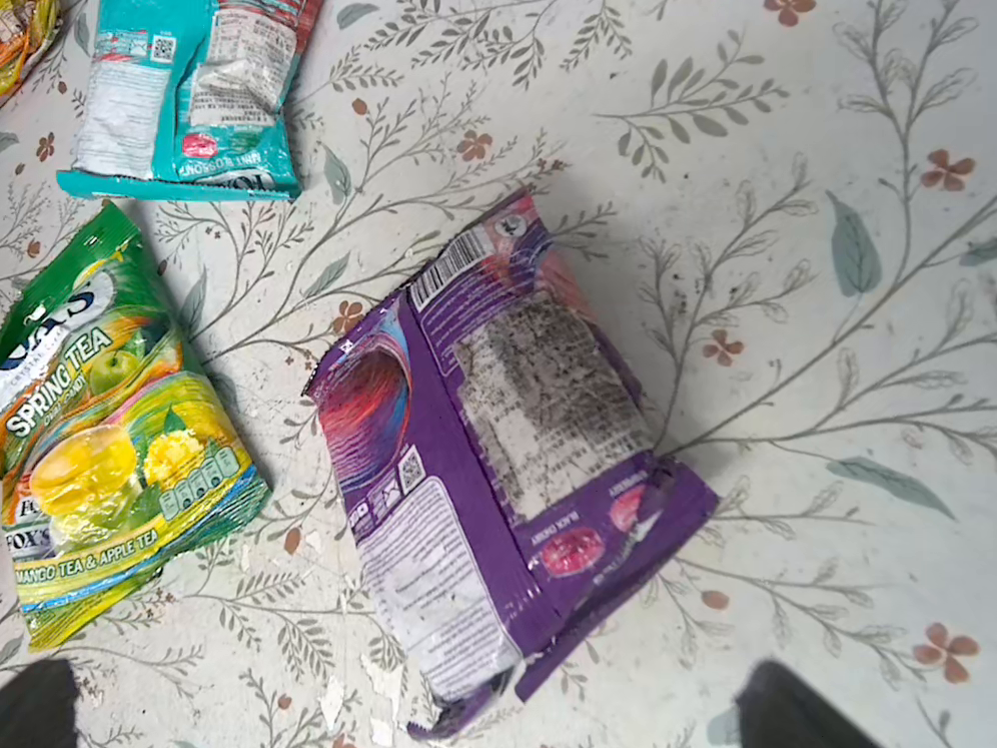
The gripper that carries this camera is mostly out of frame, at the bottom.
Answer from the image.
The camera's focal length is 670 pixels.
<question>In this image, is the purple pkt seen at (519, 510) less than 80 millimeters from the tips of the fingers? Return JSON.</question>
<answer>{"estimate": false}</answer>
